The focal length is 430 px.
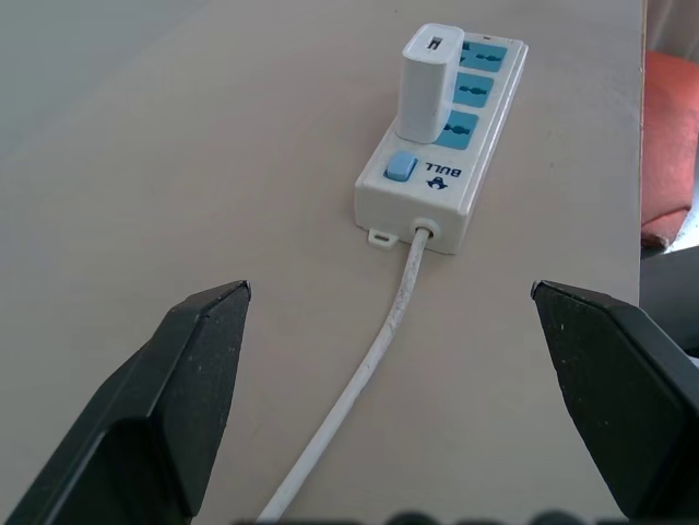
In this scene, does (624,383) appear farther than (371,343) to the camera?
No

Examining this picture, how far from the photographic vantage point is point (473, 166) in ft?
0.696

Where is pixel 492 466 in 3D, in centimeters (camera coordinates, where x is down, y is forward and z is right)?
(7.8, 16.4, 5.5)

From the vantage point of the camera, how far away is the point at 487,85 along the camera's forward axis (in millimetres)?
253

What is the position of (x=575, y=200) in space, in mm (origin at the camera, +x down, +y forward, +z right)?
(-37, 244, 128)

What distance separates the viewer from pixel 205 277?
22.1 centimetres

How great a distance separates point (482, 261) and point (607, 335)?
0.150 m

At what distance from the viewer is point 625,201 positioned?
0.242m

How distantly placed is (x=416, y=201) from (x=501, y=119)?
0.087m

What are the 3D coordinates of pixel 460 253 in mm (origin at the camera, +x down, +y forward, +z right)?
(-6, 225, 57)

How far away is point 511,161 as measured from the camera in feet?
0.868

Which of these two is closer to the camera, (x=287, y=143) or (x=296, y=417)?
(x=296, y=417)

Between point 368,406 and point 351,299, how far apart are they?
5.4cm

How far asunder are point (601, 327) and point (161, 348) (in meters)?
0.075

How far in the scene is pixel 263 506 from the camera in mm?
156

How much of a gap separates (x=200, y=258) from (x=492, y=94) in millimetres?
188

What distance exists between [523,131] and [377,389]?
199 mm

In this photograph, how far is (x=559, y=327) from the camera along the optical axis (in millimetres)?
91

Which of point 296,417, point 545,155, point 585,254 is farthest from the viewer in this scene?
point 545,155

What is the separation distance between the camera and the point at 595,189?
24.8cm

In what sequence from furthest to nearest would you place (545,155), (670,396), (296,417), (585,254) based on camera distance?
1. (545,155)
2. (585,254)
3. (296,417)
4. (670,396)

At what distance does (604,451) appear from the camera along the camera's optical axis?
0.076 metres

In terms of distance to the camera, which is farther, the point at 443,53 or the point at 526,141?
the point at 526,141
